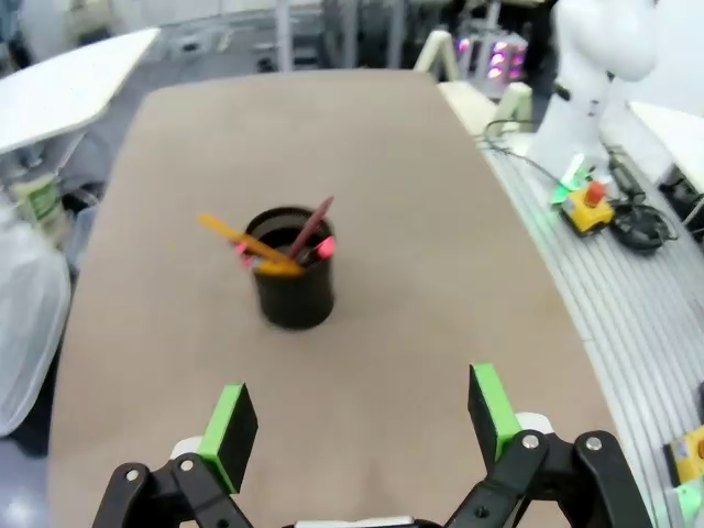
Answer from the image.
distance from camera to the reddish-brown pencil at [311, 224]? Approx. 0.361 m
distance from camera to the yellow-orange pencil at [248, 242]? Approx. 0.327 m
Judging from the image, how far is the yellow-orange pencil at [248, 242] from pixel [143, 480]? Approx. 0.255 m
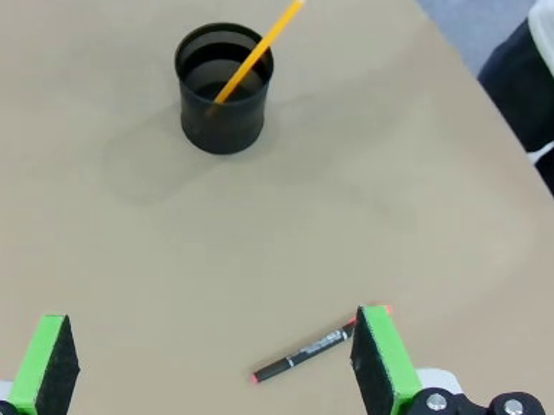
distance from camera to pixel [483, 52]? Approx. 1.777 m
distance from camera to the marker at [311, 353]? Approx. 0.442 m
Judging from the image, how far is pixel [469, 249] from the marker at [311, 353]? Approx. 0.187 m
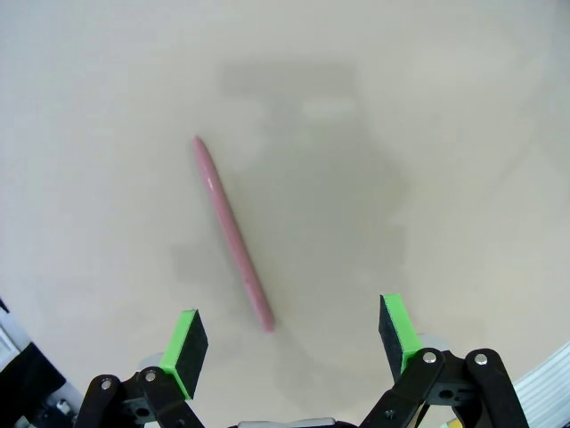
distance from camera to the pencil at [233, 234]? Approx. 0.209 m
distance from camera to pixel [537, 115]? Approx. 0.173 m
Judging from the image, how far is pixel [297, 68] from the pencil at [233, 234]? Approx. 0.112 m
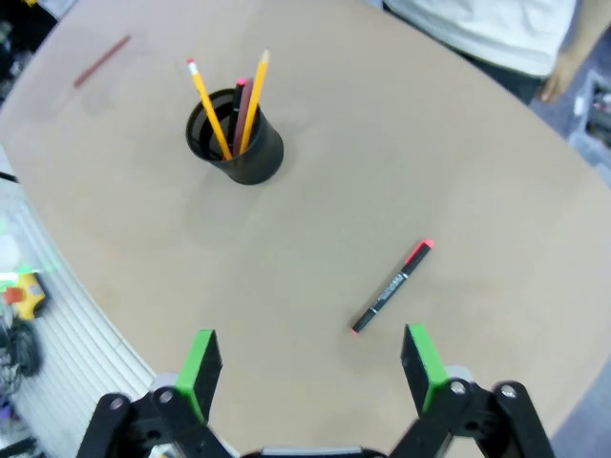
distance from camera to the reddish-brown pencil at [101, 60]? Approx. 0.498 m
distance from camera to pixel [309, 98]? Approx. 0.423 m
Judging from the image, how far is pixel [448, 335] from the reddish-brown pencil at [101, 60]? Approx. 0.703 m
